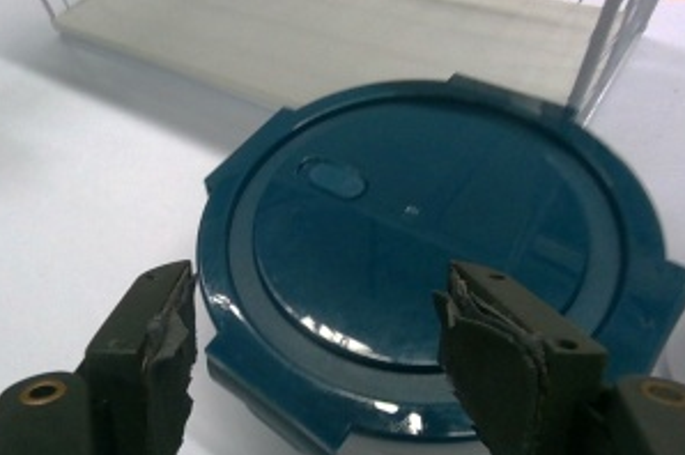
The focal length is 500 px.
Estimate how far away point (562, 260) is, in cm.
15.4
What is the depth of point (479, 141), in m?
0.19
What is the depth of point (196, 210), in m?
0.29
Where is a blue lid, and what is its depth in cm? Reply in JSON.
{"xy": [412, 175], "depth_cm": 18.1}
